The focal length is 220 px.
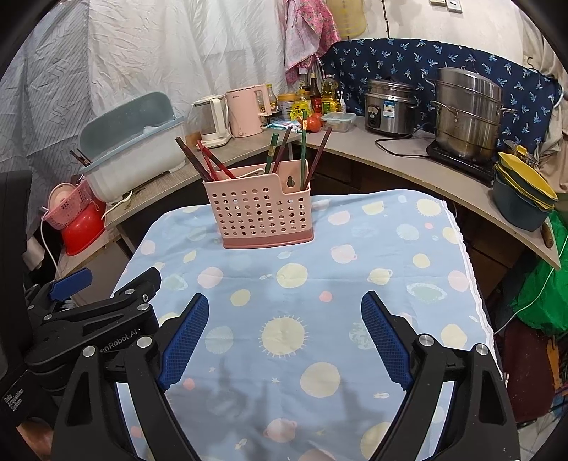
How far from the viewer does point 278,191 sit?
0.367 metres

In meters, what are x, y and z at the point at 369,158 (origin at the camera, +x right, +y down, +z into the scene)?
(0.283, -0.270, 0.667)

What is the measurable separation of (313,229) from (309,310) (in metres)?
0.183

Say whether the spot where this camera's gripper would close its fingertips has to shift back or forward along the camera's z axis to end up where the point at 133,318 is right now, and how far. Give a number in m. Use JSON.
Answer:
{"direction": "back", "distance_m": 0.043}

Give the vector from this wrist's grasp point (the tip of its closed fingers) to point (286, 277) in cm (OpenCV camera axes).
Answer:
(0.0, 3.0, 24.2)

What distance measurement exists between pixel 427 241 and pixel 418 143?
26.75 inches

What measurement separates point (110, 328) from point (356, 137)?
99.9 centimetres

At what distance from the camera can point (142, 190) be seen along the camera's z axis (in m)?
0.629

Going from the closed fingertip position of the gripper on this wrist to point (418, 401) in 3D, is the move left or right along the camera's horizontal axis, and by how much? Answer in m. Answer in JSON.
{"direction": "right", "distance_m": 0.038}

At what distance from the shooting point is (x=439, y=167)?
0.598 m

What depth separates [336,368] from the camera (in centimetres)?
24.8

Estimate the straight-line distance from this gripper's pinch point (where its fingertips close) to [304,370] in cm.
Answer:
18.7

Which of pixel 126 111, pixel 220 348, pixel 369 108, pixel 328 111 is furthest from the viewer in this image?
pixel 328 111

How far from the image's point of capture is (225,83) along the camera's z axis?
34.57 inches

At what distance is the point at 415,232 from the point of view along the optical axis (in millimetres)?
388

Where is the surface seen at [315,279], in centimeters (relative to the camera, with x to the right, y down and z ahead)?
(5.0, 6.8, 36.0)

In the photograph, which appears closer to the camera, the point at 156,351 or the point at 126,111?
the point at 156,351

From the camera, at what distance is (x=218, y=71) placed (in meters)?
0.818

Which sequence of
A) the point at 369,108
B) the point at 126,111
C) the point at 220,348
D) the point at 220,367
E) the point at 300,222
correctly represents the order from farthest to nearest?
the point at 369,108 > the point at 126,111 > the point at 300,222 > the point at 220,348 > the point at 220,367

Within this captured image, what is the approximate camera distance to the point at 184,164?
2.415 feet

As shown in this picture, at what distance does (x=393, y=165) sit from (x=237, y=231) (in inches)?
20.64

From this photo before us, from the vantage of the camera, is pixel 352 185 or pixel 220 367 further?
pixel 352 185

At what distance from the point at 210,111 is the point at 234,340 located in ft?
3.019

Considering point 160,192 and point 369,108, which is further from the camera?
point 369,108

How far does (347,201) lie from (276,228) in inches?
7.36

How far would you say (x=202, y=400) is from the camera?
22.7 centimetres

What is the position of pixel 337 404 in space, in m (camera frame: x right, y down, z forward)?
(0.064, 0.205, 0.210)
